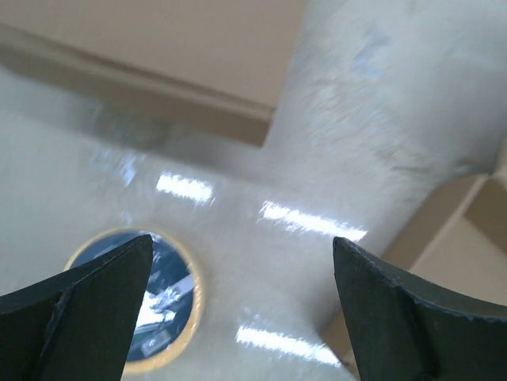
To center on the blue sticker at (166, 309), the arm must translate left.
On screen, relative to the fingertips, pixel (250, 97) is higher.
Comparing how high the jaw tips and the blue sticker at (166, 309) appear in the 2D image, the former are higher.
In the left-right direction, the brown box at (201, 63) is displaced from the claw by 2.2 centimeters left.
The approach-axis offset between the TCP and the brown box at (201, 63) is 8.0 centimeters.
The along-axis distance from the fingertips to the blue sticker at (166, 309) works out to 0.7 centimeters.
